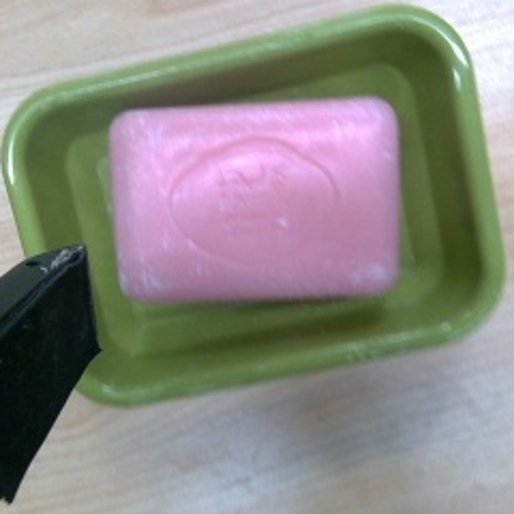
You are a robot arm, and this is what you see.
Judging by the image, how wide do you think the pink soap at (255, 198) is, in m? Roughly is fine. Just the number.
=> 0.05
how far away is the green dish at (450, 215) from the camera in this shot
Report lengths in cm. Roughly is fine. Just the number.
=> 13
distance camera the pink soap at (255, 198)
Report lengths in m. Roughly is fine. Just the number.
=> 0.12
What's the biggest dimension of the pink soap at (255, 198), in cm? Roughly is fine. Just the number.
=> 7
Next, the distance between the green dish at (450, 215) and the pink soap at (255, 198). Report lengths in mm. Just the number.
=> 59
